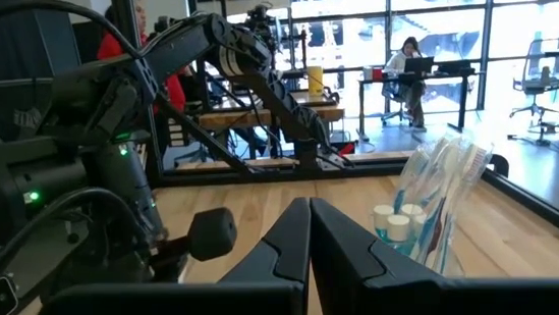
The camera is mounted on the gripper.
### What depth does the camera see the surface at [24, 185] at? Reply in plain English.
The distance from the camera to the surface at [24, 185] is 238 mm.

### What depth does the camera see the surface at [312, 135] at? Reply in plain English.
The distance from the camera to the surface at [312, 135] is 716 mm.

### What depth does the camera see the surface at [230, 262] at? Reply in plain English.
The distance from the camera to the surface at [230, 262] is 464 mm.

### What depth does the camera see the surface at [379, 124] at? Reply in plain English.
The distance from the camera to the surface at [379, 124] is 4059 mm.

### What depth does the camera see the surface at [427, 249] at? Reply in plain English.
The distance from the camera to the surface at [427, 249] is 319 mm.

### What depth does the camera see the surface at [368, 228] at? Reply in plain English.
The distance from the camera to the surface at [368, 228] is 521 mm.

